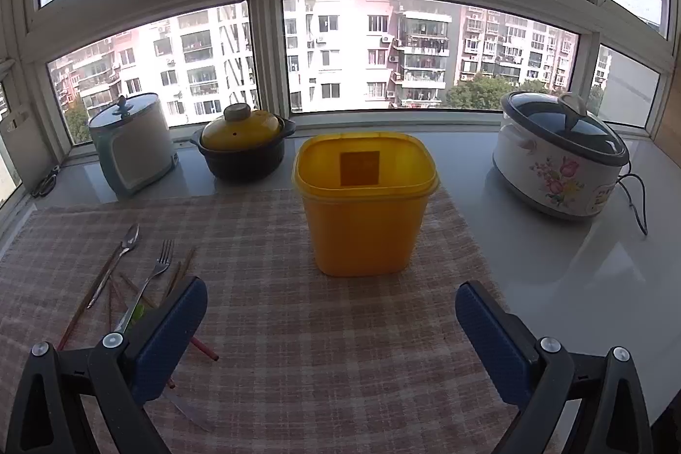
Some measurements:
I need the width of the yellow plastic tub seen at <390, 171>.
approx. 11.9 cm
What's the real length of the yellow plastic tub seen at <390, 171>, longest dimension?
approx. 16.9 cm
need distance the floral rice cooker seen at <560, 158> to the yellow plastic tub seen at <390, 171>
approx. 26.7 cm
Compute the depth of the floral rice cooker seen at <560, 158> in camera coordinates.
approx. 34.5 cm
Could you estimate how far the yellow plastic tub seen at <390, 171> is from the camera?
approx. 37.1 cm
